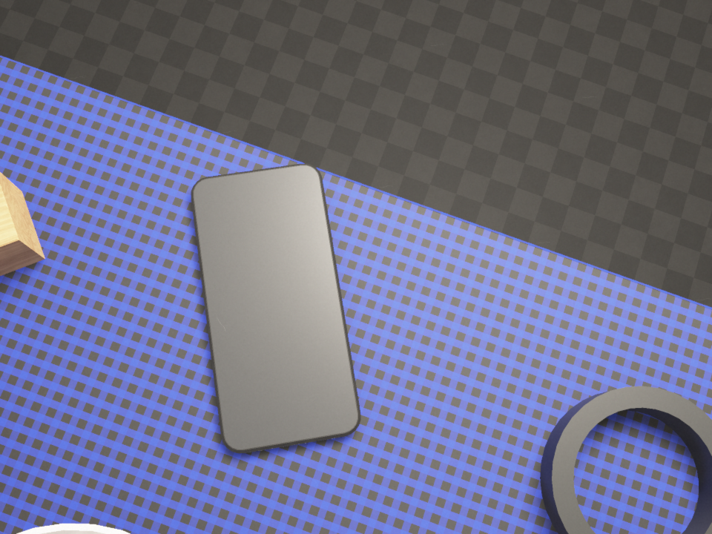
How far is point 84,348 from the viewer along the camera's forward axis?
1.509 ft

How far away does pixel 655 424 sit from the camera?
46.2cm

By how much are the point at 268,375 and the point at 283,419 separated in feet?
0.082

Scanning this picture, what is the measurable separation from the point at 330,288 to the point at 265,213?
57mm

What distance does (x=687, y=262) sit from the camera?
4.728ft

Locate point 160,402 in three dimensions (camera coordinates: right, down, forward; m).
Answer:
(-0.106, 0.074, 0.455)

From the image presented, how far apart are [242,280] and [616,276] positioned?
0.702ft

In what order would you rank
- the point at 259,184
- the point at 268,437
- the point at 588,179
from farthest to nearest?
1. the point at 588,179
2. the point at 259,184
3. the point at 268,437

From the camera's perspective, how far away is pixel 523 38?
1527 mm

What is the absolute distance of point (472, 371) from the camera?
46.5 cm

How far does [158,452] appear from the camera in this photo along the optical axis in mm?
449

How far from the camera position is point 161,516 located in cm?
44.1

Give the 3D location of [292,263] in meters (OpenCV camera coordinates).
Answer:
(-0.035, -0.002, 0.467)

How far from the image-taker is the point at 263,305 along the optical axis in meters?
0.461

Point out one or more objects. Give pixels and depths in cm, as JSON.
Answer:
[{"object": "phone", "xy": [274, 308], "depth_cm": 46.1}]

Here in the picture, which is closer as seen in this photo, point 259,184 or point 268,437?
point 268,437

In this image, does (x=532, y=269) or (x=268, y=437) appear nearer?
(x=268, y=437)

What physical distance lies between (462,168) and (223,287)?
1.051 meters
